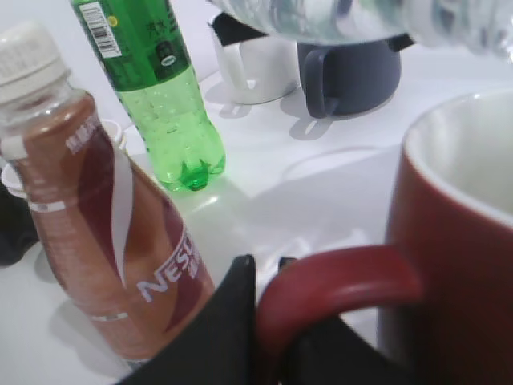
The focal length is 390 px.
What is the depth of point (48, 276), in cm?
27.6
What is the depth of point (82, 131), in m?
0.13
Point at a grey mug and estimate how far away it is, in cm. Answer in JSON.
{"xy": [349, 72], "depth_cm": 31.9}
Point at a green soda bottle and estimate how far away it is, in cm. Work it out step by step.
Position in the image: (151, 89)
Edges: (121, 102), (193, 67)
Size in the image = √((193 - 121)² + (102 - 67)²) = 80 px
Physical size ≈ 5.5 cm
Depth = focal length · physical size / size in the image = 390 · 5.5 / 80 = 26.8 cm
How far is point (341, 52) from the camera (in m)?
0.31
